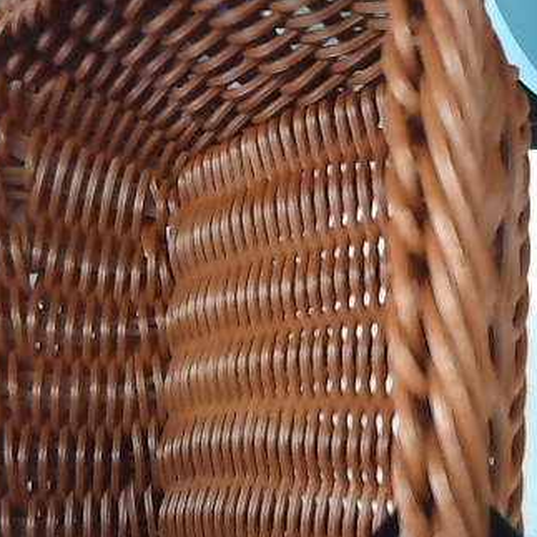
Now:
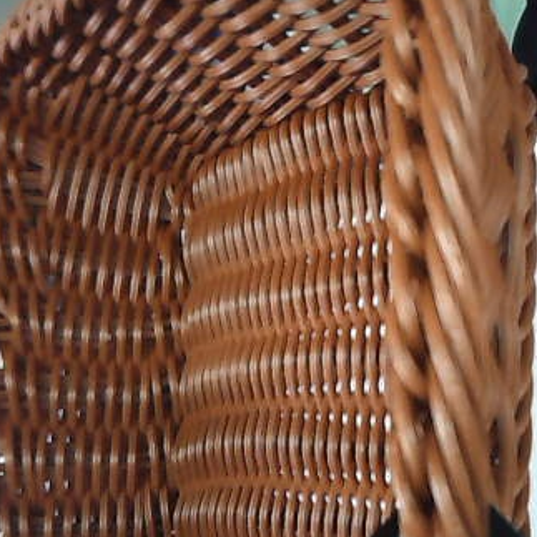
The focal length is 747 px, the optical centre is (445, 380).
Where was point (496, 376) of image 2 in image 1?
moved
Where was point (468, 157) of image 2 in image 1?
moved
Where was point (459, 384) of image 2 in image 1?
moved
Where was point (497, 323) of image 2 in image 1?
moved
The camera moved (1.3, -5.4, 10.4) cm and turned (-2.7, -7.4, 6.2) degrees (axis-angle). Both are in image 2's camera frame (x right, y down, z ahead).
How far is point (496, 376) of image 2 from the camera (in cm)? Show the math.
In image 1: it moved, so can't triangulate
Depth by eye ≈ 12.0 cm
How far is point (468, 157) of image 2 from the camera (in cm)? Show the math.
In image 1: it moved, so can't triangulate
Depth by eye ≈ 11.0 cm
